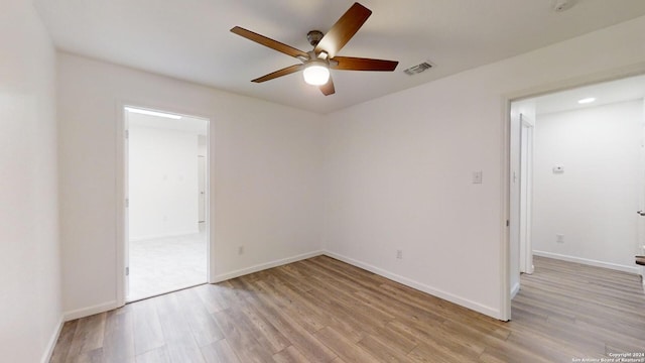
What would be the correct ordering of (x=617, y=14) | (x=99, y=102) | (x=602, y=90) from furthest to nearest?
1. (x=602, y=90)
2. (x=99, y=102)
3. (x=617, y=14)

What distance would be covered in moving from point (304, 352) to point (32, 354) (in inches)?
68.3

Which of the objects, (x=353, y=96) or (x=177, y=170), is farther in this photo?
(x=177, y=170)

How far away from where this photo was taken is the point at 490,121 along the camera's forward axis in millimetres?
2447

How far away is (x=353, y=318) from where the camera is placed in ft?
7.84

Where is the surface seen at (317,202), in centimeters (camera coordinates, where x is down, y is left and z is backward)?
(37, 8, -438)

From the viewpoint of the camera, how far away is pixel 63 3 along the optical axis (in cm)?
163

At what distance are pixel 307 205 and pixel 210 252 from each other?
5.52 feet

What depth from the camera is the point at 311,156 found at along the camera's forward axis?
4.28 meters

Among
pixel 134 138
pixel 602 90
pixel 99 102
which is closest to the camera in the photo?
pixel 99 102

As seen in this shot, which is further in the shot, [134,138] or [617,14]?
[134,138]

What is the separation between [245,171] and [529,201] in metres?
4.10

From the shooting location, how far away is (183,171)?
6152 millimetres

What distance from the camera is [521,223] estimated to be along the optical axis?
3514 millimetres

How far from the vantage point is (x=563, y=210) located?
413 cm

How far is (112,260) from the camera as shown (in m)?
2.52

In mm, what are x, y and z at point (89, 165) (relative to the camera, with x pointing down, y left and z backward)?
(-154, 2298, -2420)

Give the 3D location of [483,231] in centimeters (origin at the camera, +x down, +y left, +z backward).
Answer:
(51, -164, -250)

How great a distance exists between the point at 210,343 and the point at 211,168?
196 cm

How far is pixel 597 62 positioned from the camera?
6.24 feet

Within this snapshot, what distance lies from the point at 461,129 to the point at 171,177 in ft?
20.2

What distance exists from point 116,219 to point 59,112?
1110mm

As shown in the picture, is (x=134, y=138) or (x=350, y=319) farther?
(x=134, y=138)
